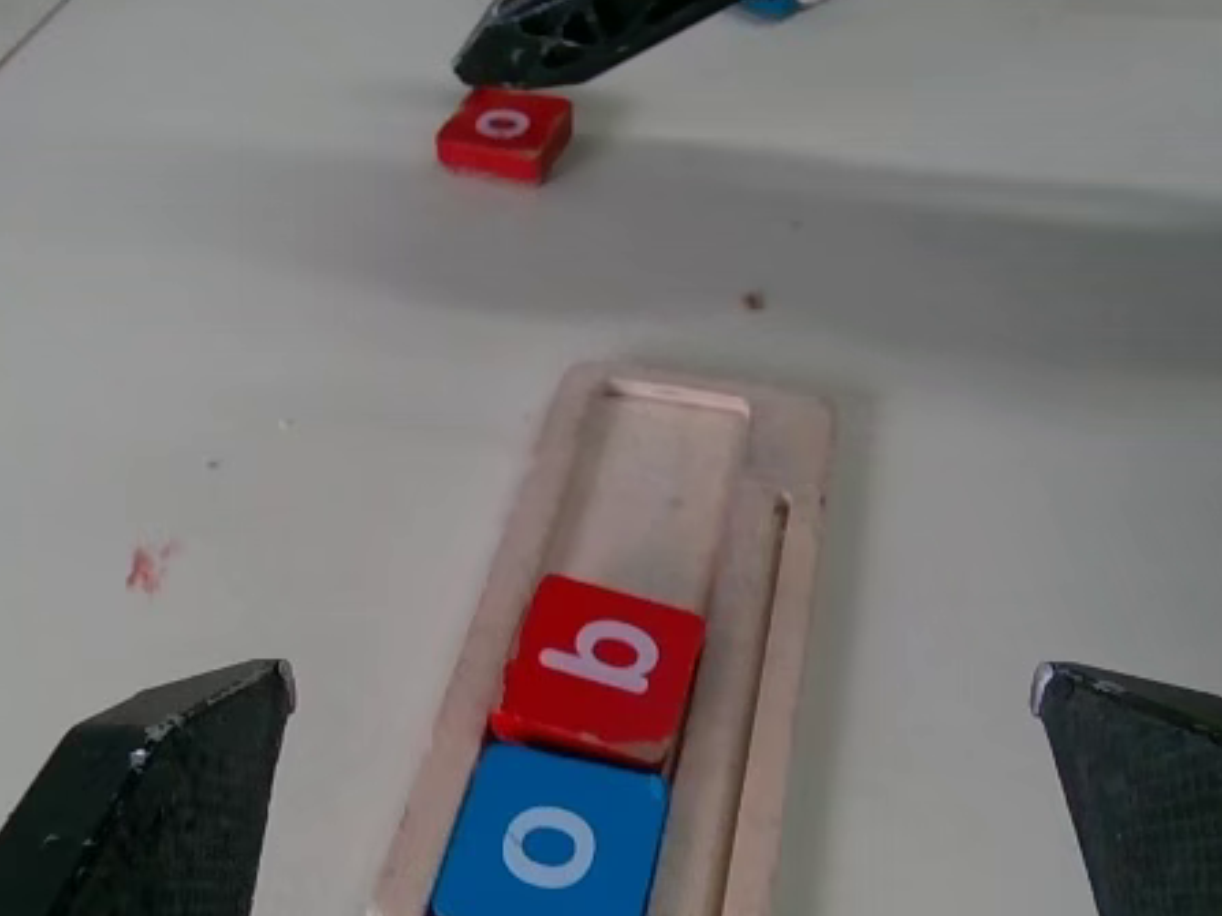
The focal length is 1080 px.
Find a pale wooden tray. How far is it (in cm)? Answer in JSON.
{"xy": [676, 490], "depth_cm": 21.8}
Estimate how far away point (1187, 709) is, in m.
0.082
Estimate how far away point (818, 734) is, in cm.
18.8
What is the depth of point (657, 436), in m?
0.227
